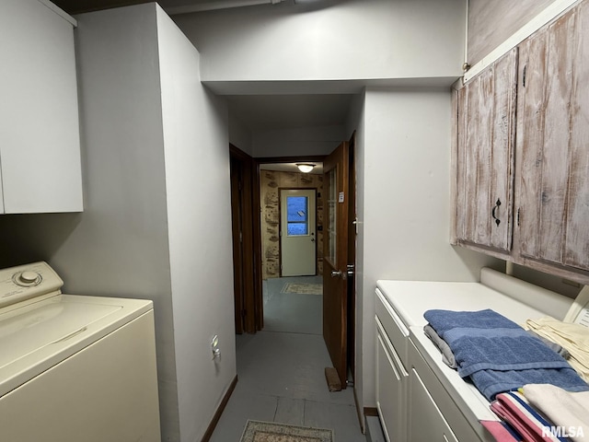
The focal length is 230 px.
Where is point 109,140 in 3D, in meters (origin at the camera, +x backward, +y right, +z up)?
(-1.11, -0.88, 0.38)

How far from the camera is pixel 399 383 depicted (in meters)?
1.06

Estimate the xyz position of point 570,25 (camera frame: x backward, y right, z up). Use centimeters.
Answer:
(-75, 88, 62)

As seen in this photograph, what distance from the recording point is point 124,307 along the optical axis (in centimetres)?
104

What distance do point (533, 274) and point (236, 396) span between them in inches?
81.5

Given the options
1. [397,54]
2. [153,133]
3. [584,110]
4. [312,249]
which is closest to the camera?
[584,110]

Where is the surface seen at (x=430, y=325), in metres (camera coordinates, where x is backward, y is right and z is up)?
(-0.87, 0.51, -0.39)

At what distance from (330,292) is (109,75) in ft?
6.97

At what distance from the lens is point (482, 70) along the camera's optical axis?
1.12 meters

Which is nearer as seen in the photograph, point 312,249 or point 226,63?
point 226,63

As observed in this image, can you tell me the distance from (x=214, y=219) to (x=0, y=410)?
3.66ft

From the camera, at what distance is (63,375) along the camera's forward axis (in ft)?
2.38

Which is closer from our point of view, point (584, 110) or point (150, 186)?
point (584, 110)

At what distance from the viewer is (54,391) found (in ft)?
2.30

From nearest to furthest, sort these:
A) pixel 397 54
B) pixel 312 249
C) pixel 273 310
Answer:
pixel 397 54
pixel 273 310
pixel 312 249

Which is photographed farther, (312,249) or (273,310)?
(312,249)

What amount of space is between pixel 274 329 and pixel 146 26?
2842 millimetres

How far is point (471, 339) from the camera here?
0.70 meters

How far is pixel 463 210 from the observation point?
129 cm

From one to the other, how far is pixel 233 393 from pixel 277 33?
248cm

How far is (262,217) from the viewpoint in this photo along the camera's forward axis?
16.1 ft

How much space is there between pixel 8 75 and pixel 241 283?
90.2 inches

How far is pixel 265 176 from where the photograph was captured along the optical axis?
15.6 feet
